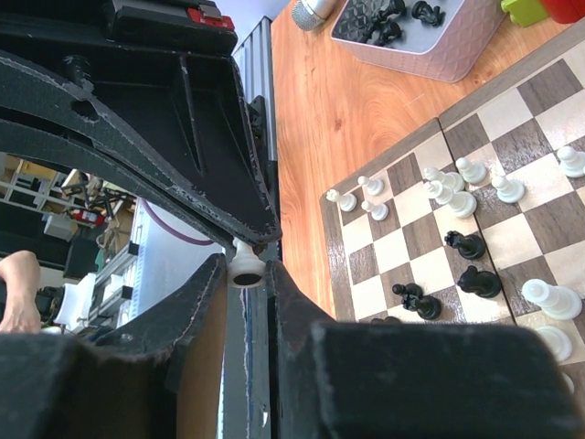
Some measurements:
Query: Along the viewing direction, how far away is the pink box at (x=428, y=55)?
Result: Approximately 34.1 cm.
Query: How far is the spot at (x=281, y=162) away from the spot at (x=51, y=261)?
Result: Approximately 392.1 cm.
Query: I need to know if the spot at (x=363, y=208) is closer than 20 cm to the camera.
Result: Nope.
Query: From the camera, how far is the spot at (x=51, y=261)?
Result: Approximately 365.9 cm.
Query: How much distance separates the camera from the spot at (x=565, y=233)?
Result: Approximately 24.4 cm.
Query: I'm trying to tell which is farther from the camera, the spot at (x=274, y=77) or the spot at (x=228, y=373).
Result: The spot at (x=274, y=77).
